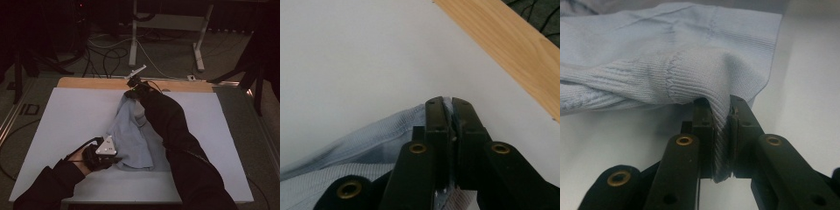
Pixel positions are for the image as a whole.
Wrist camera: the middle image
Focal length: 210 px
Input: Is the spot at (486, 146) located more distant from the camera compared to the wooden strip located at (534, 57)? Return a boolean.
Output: False
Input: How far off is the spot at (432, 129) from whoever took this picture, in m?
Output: 0.083
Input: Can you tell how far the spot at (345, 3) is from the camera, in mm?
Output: 270
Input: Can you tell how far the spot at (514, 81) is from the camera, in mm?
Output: 224
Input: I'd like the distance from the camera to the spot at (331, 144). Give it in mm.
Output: 195
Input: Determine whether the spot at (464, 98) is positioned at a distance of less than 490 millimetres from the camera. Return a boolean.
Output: True
